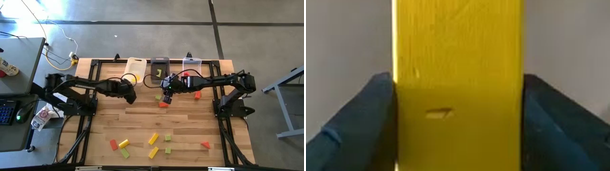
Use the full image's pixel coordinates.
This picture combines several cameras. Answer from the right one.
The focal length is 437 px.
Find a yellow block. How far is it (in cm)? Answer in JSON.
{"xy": [454, 53], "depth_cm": 9.4}
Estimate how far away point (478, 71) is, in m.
0.094
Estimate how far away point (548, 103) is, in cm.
8.9
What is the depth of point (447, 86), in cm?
9.5
